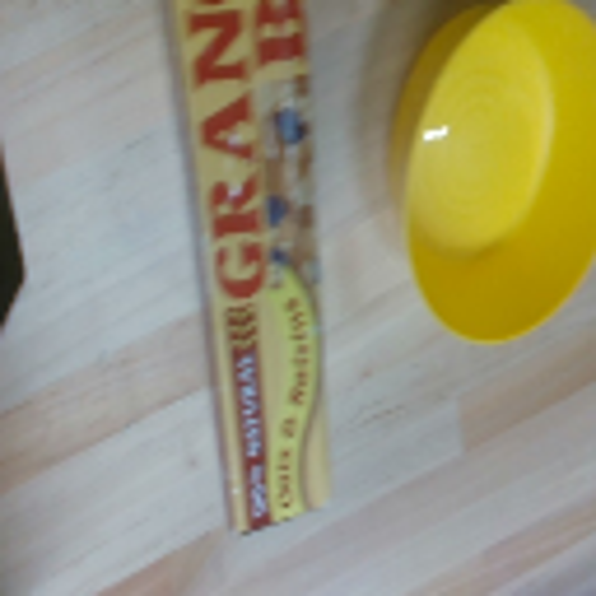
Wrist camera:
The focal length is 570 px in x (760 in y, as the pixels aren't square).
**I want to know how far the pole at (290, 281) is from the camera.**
No pole in view, so I can't say.

**Work out how far the surface at (523, 230) is from the camera's viewpoint.**
~32.5 cm

**Find the yellow bowl. Give the pixel, then the depth in cm.**
(500, 165), 31.5 cm

